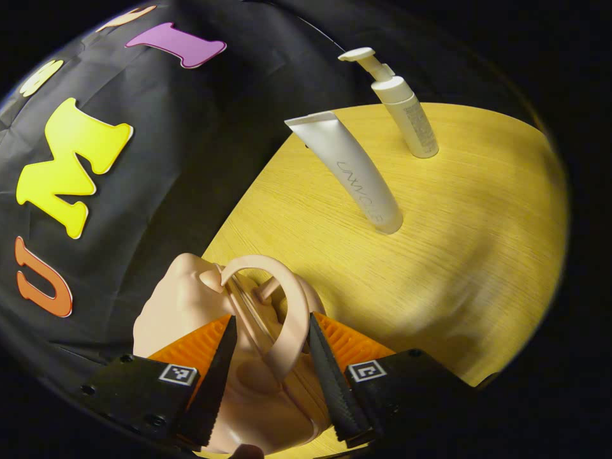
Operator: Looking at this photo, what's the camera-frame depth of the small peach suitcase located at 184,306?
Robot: Around 131 millimetres.
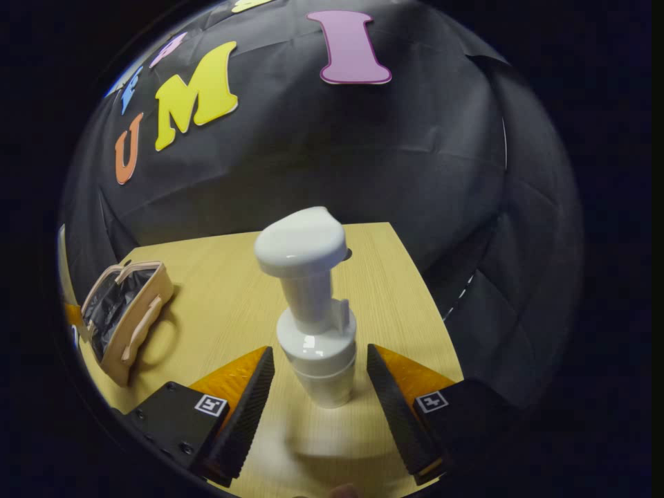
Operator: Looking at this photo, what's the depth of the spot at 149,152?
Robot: Around 511 millimetres.
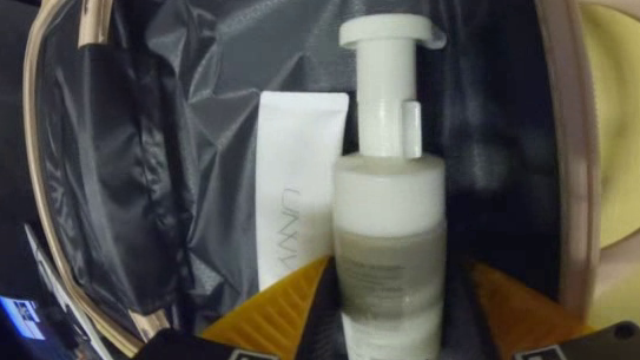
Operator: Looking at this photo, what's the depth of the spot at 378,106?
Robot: Around 116 millimetres.
